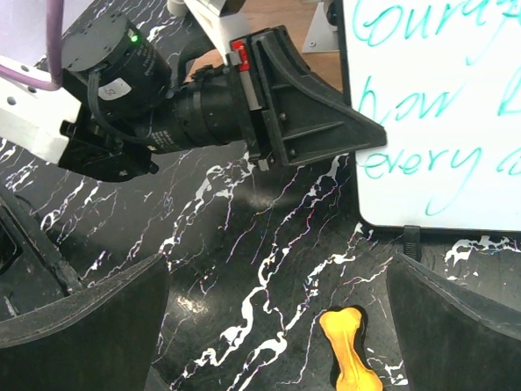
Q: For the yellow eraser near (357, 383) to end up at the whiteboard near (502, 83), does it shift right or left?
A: right
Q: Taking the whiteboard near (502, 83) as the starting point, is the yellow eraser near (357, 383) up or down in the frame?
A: down
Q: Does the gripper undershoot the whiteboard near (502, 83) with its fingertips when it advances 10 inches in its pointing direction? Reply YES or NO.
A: NO
